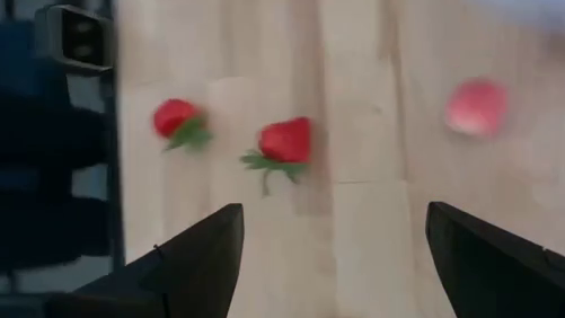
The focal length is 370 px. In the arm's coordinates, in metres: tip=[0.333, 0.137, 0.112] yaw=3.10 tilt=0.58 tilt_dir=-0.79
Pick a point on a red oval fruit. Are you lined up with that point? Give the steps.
Red oval fruit: at (476, 106)
Where the gripper would land: (404, 191)
Offset right in the picture ≈ 0.039 m
Offset up in the picture ≈ 0.045 m
Picture right, in the arm's axes = (cos(yaw), sin(yaw)) = (cos(3.10), sin(3.10)) = (-0.999, 0.042)
Picture up, in the arm's axes = (-sin(yaw), cos(yaw)) = (-0.042, -0.999)
Move = offset right × picture right + offset up × picture up = 0.039 × (-0.999, 0.042) + 0.045 × (-0.042, -0.999) = (-0.041, -0.043) m
Goal = tip + move = (0.333, 0.137) + (-0.041, -0.043) = (0.292, 0.094) m
Length of the move = √((-0.041)² + (-0.043)²) = 0.059 m
Lined up (within 0.02 m)? 0.059 ≥ 0.02, so no
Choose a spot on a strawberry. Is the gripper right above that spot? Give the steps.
Strawberry: at (283, 143)
Where the gripper would land: (404, 191)
Offset right in the picture ≈ -0.065 m
Offset up in the picture ≈ 0.028 m
Picture right, in the arm's axes = (cos(yaw), sin(yaw)) = (cos(3.10), sin(3.10)) = (-0.999, 0.042)
Picture up, in the arm's axes = (-sin(yaw), cos(yaw)) = (-0.042, -0.999)
Move = offset right × picture right + offset up × picture up = -0.065 × (-0.999, 0.042) + 0.028 × (-0.042, -0.999) = (0.064, -0.031) m
Goal = tip + move = (0.333, 0.137) + (0.064, -0.031) = (0.397, 0.106) m
Length of the move = √(0.064² + (-0.031)²) = 0.071 m
Lined up (within 0.02 m)? 0.071 ≥ 0.02, so no
